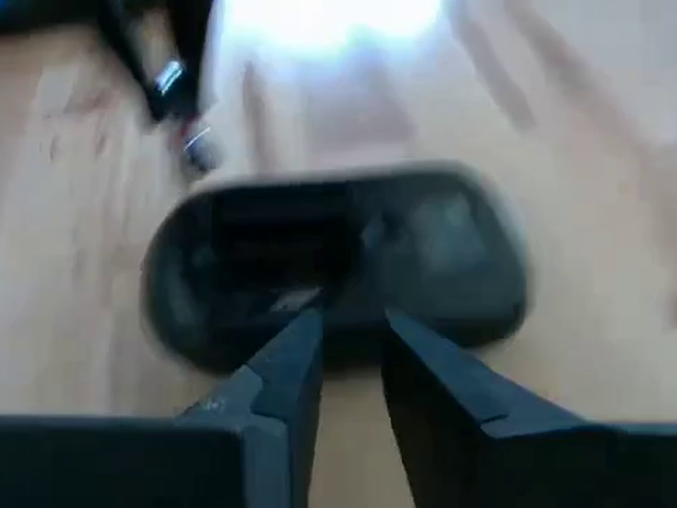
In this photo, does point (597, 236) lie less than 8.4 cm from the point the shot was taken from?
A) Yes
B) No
B
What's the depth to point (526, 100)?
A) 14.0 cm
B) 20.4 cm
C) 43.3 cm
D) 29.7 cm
B
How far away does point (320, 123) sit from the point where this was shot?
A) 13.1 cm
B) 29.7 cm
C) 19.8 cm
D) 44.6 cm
C
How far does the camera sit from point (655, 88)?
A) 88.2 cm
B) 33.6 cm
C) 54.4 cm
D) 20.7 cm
D
